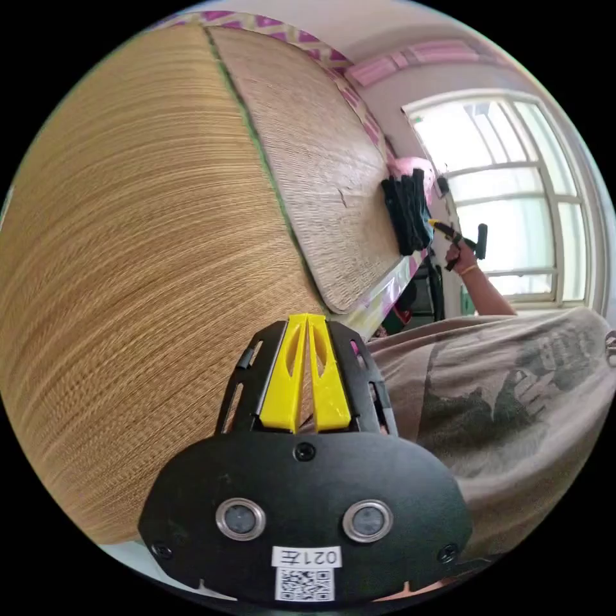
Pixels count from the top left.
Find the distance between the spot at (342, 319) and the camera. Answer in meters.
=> 0.481m, roughly.
